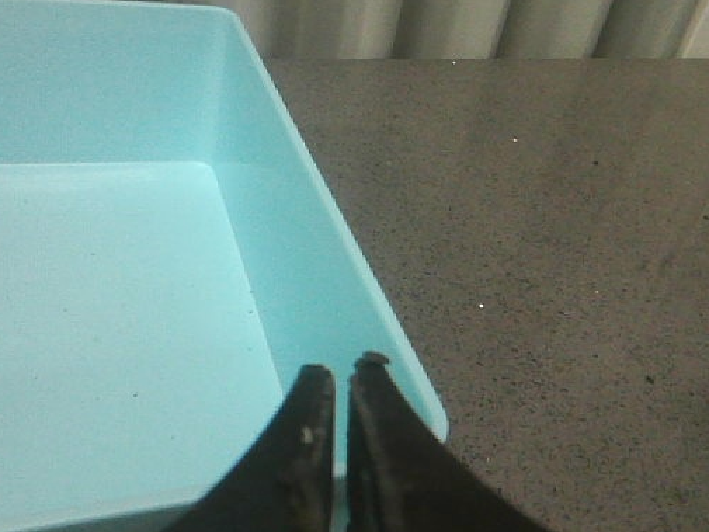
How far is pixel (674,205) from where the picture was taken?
51.8cm
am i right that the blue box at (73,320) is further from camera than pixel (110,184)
No
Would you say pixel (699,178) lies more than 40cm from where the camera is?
Yes
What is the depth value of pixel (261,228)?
32.5cm
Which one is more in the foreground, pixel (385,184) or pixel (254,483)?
Pixel (254,483)
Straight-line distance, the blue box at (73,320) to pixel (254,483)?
26.8cm
